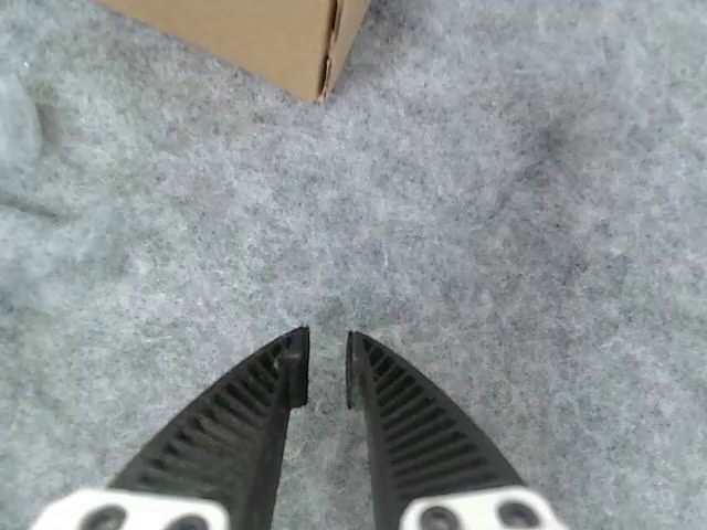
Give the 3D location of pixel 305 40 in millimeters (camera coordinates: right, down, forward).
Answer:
(-15, -57, 127)

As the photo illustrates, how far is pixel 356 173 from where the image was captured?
15.8cm

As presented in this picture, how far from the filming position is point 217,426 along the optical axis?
9.3 cm

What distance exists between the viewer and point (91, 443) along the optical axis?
0.141 metres

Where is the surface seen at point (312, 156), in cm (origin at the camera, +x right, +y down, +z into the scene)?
(-1.6, -3.5, 15.7)

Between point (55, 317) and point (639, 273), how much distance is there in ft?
0.591

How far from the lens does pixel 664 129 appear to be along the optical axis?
169 mm

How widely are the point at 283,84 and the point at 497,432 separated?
4.94 inches

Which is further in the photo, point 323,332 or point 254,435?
point 323,332

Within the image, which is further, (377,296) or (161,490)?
(377,296)

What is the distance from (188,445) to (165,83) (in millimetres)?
116

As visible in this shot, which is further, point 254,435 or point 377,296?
point 377,296

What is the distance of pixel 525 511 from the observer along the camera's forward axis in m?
0.071

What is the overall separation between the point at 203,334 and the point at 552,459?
112 mm

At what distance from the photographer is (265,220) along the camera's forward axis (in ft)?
0.505

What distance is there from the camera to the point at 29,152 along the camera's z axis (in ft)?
0.490

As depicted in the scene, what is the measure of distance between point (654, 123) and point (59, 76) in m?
0.193

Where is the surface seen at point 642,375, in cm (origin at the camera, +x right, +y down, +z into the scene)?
(8.8, 3.5, 15.8)

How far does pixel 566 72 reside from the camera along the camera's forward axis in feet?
0.550

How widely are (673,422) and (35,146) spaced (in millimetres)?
213

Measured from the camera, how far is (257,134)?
0.157 metres
